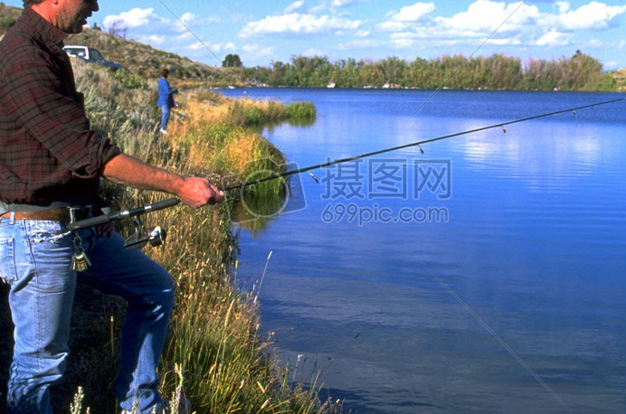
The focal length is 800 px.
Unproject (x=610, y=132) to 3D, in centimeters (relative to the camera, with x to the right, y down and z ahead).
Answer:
(1261, -316, 3357)

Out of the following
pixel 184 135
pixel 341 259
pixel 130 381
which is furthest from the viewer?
pixel 184 135

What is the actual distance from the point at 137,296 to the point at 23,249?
2.06 feet

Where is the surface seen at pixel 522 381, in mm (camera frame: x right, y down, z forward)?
(1629, 1352, 6253)

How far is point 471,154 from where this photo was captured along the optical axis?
75.6 ft

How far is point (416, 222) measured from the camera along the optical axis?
42.5ft

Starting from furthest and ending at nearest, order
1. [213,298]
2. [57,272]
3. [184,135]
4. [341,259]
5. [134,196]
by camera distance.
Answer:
1. [184,135]
2. [341,259]
3. [134,196]
4. [213,298]
5. [57,272]

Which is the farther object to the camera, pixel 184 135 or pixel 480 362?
pixel 184 135

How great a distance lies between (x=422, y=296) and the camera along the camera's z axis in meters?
8.56

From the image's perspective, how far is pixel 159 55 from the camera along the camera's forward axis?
6678 centimetres

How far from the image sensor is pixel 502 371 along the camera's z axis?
21.2 feet

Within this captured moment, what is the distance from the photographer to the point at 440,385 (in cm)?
614

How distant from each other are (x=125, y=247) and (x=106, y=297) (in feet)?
8.07

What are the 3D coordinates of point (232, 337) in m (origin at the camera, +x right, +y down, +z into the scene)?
(-0.49, 0.80, 4.99)

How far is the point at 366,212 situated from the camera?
14116 millimetres

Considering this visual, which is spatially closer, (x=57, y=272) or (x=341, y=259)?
(x=57, y=272)

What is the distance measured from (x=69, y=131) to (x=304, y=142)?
23.1 metres

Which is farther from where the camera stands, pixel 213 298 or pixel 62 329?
pixel 213 298

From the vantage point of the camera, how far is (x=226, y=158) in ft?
47.0

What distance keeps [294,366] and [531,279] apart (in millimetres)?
4000

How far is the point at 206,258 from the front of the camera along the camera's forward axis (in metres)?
7.05

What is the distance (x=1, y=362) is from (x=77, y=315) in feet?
2.83

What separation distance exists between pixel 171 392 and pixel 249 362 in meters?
0.69
